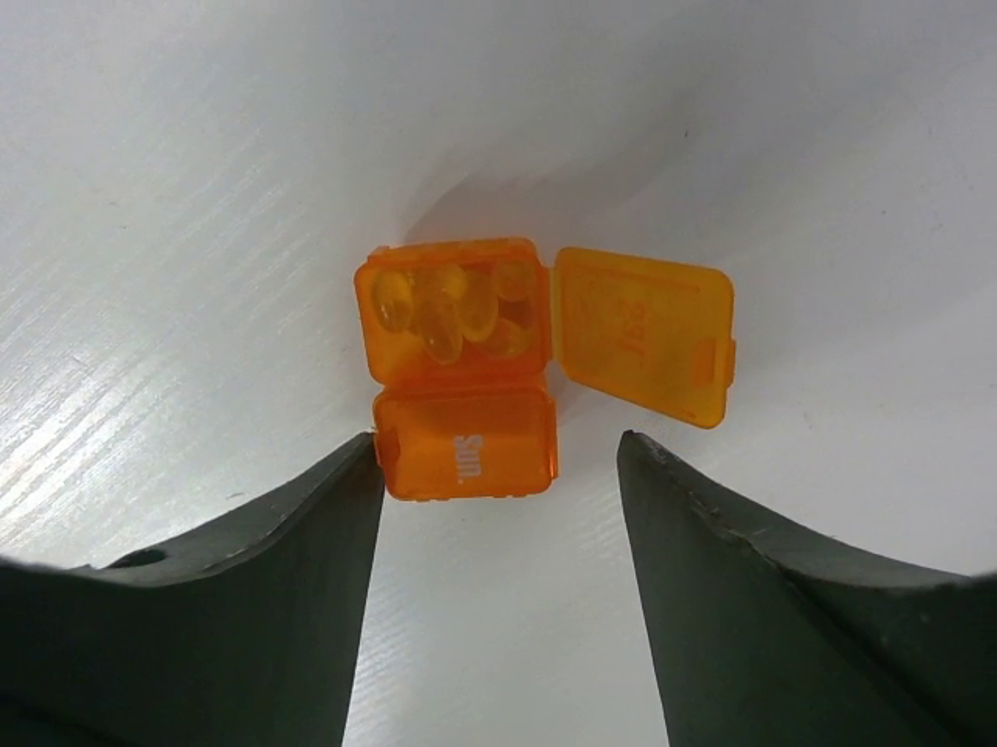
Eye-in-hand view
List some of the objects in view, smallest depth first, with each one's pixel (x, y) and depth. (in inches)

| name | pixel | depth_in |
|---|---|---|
| yellow capsule | [511, 280] | 4.8 |
| yellow capsule | [450, 280] | 4.9 |
| yellow capsule | [477, 310] | 4.9 |
| yellow capsule | [393, 301] | 4.9 |
| yellow capsule | [435, 319] | 5.0 |
| yellow capsule | [507, 341] | 5.0 |
| orange plastic pill box | [460, 340] | 5.0 |

